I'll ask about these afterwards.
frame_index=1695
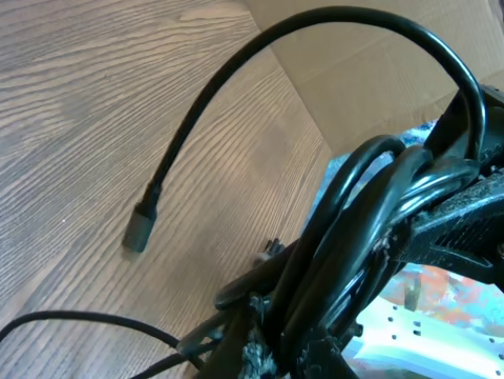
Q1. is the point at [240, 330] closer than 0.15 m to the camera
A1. yes

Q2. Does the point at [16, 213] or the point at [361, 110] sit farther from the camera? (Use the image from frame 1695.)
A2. the point at [361, 110]

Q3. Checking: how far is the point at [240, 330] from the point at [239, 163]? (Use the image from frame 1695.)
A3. 0.505 m

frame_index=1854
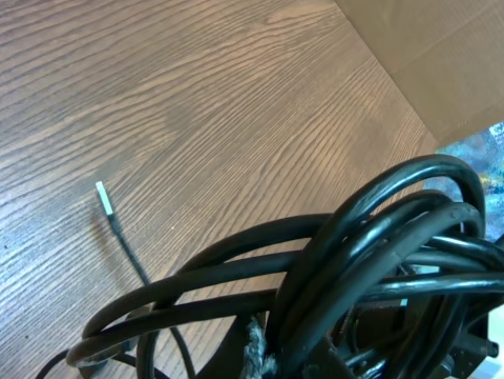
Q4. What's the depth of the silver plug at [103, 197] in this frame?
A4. 0.328 m

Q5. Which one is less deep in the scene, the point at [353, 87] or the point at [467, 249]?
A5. the point at [467, 249]

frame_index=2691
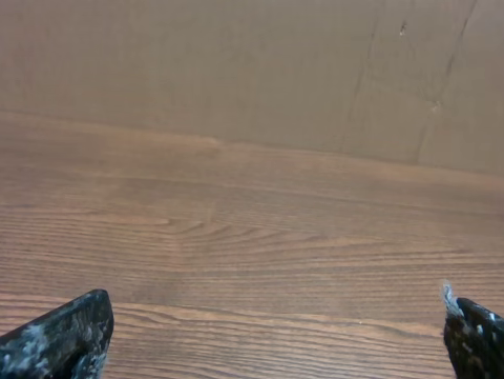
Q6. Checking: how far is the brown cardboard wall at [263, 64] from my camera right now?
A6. 0.564 m

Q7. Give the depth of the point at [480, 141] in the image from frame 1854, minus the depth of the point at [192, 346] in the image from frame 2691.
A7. 0.453 m

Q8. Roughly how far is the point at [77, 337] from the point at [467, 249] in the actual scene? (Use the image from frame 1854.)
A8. 0.292 m

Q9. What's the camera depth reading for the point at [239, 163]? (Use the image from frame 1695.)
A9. 0.573 m

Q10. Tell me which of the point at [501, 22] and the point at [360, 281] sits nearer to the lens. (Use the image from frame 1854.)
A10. the point at [360, 281]

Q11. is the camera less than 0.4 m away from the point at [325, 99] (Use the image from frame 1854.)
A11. no

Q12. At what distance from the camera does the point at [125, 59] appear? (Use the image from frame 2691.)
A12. 0.575 m

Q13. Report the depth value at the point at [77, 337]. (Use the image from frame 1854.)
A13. 0.281 m

